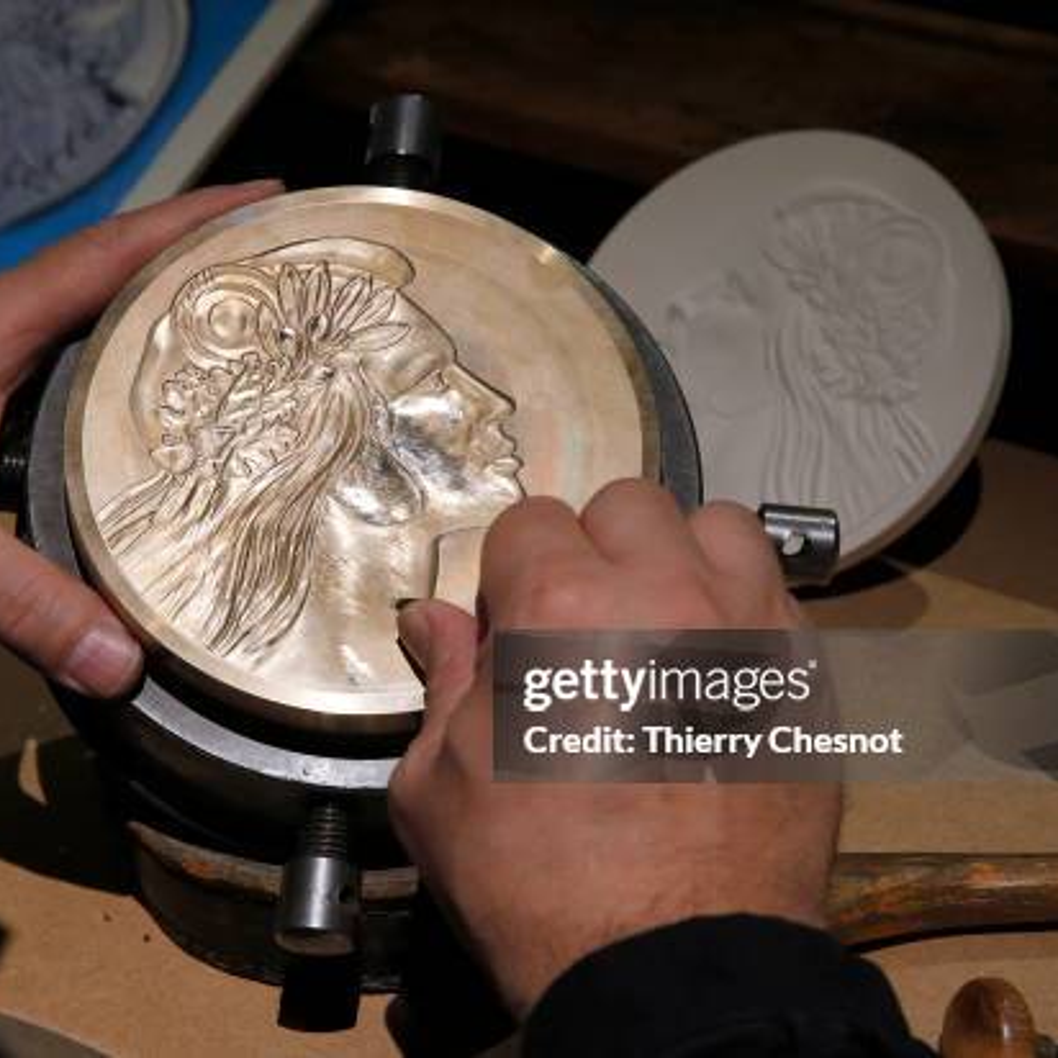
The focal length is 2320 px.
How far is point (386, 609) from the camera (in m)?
0.502
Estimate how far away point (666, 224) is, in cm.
68.1
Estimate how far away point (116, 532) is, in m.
0.513
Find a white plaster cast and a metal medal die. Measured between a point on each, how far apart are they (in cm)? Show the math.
White plaster cast: pixel (823, 322), depth ~ 65.6 cm
Metal medal die: pixel (337, 440), depth ~ 52.4 cm
Difference in the image plane ~ 14.2 cm
Depth difference = 65.6 - 52.4 = 13.2 cm
Straight-line distance = sqrt(difference in the image plane**2 + depth difference**2) = sqrt(14.2**2 + 13.2**2) = 19.4 cm
